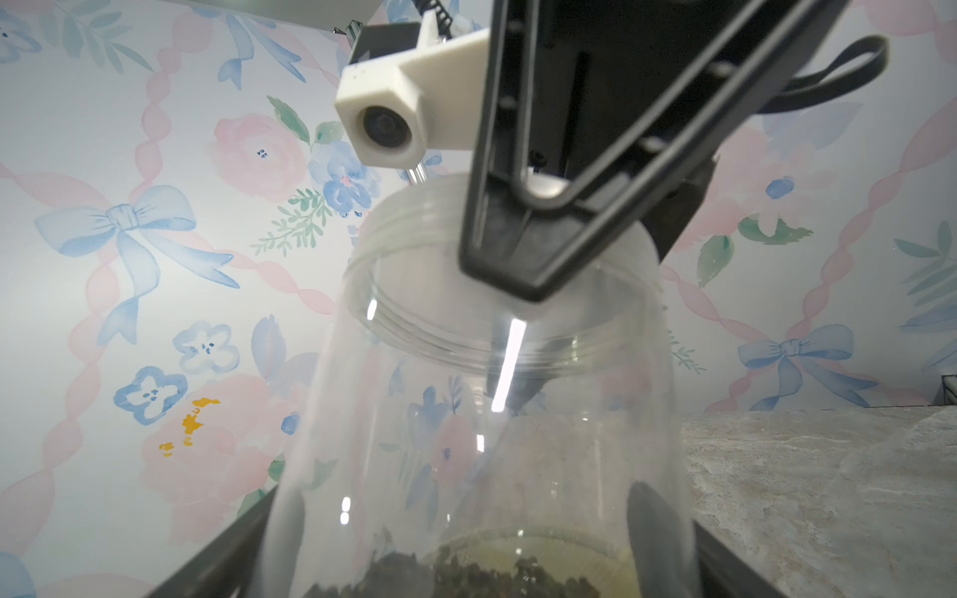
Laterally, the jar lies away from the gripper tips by 0.007 m to the right.
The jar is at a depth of 0.072 m.
